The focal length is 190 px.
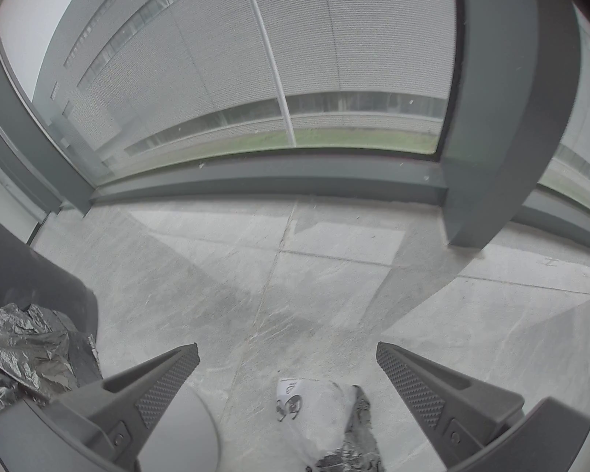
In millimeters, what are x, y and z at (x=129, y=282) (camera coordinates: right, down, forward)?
(-376, 100, 334)

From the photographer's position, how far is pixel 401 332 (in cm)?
20.0

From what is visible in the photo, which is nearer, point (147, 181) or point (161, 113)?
point (161, 113)

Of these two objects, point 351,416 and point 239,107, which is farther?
point 239,107

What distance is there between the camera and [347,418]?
0.359 ft

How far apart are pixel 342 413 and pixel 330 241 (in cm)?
22.7

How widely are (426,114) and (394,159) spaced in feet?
0.321

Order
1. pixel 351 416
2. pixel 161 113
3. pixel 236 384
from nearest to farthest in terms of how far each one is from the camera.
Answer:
pixel 351 416 < pixel 236 384 < pixel 161 113

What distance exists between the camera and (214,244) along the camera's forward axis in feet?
1.127

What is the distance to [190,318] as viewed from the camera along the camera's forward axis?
26.2cm

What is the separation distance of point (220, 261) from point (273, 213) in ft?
0.431

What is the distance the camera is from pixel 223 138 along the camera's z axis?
15.69 inches

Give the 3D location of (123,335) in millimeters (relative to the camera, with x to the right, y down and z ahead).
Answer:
(-337, 190, 258)

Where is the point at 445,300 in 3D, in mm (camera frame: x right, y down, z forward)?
(204, 82, 208)

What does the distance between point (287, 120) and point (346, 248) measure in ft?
0.864

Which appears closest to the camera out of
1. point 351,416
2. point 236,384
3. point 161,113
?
point 351,416

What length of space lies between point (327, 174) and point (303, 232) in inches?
4.30

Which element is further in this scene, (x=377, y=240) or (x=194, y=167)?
(x=194, y=167)

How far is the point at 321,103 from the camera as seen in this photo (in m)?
0.297

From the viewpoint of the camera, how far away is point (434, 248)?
0.254 m

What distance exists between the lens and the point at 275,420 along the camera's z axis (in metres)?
0.164

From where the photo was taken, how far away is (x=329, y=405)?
12.0cm

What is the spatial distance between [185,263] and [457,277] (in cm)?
45.9
